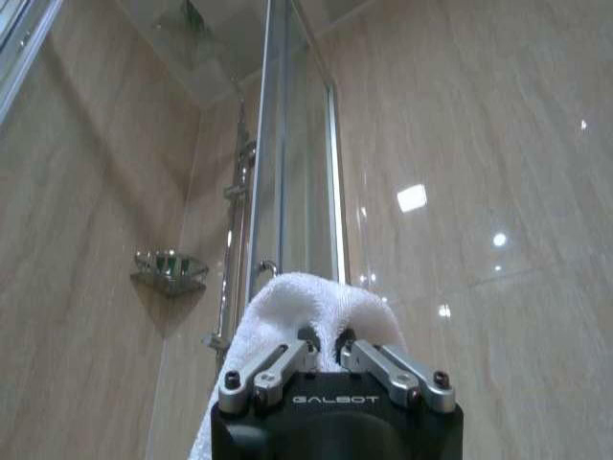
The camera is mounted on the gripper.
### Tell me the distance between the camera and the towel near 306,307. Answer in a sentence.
The camera is 8.3 in from the towel near 306,307.

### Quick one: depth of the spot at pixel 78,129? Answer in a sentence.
The camera is 47.3 in from the spot at pixel 78,129.

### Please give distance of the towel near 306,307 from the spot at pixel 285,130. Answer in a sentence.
I'd say 28.6 in.

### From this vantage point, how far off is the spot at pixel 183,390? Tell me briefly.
Maybe 47.7 in.

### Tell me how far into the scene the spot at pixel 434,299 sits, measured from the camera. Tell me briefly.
Close to 36.2 in.

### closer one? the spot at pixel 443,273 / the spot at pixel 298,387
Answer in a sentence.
It's the spot at pixel 298,387.

